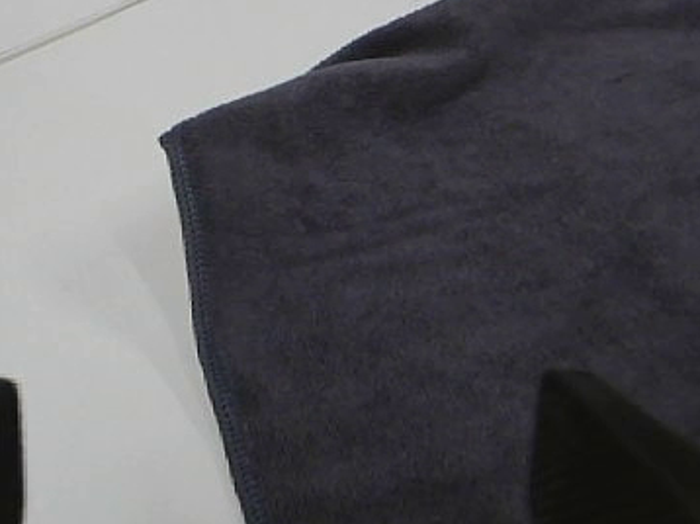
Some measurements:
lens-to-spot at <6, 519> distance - 113 millimeters
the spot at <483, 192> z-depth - 309 millimeters
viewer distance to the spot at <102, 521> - 245 millimeters
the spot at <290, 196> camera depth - 308 millimeters
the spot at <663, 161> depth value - 308 millimeters
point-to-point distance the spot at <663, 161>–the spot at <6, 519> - 246 millimeters
